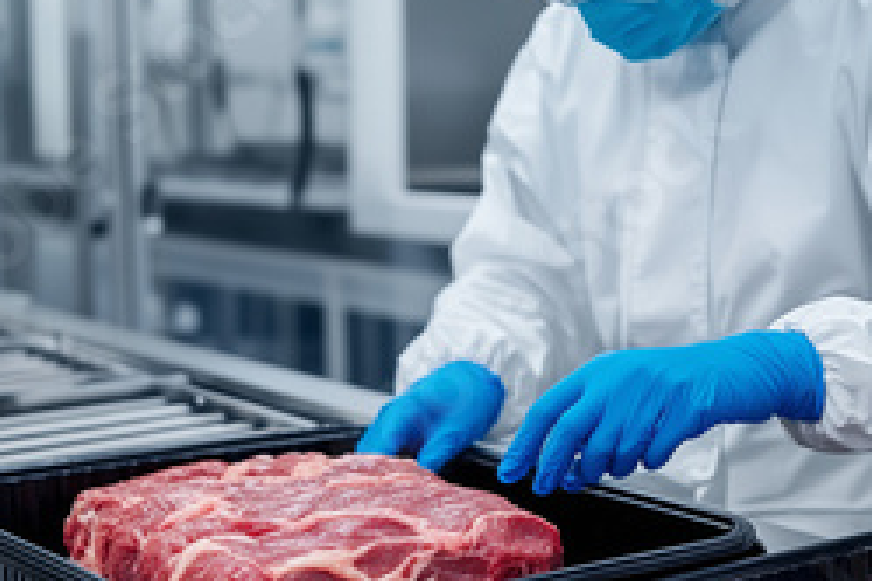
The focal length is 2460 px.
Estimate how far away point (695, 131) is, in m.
1.86
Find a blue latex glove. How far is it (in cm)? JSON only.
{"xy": [660, 404], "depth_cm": 152.7}
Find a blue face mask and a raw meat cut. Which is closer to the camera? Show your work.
Blue face mask: pixel (653, 19), depth ≈ 176.0 cm
Raw meat cut: pixel (299, 537), depth ≈ 140.1 cm
Comparison: 140.1 < 176.0
Closer to the camera: raw meat cut
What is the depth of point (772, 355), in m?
1.56
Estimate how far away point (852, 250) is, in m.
1.81
